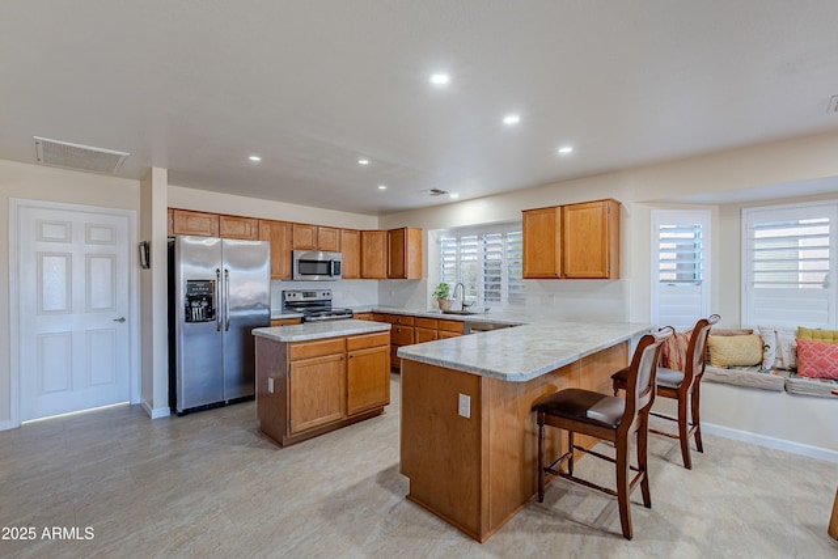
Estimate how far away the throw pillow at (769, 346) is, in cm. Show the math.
Edge pixels: (767, 327), (771, 370)
Real span ≈ 38.4 cm
Apparent span = √((771 - 767)² + (370 - 327)²) = 43 px
Focal length ≈ 380 px
Depth = focal length · real span / apparent span = 380 · 38.4 / 43 = 339.3 cm
